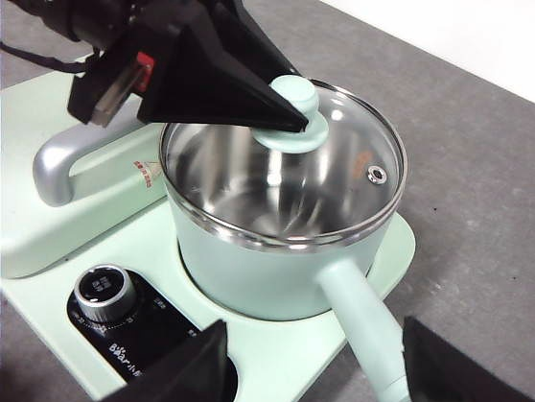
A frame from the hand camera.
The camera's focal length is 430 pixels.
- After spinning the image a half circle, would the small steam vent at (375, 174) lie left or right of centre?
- Left.
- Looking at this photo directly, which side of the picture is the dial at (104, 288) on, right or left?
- Left.
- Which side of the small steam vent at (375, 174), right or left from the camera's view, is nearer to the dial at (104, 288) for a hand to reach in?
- Left.
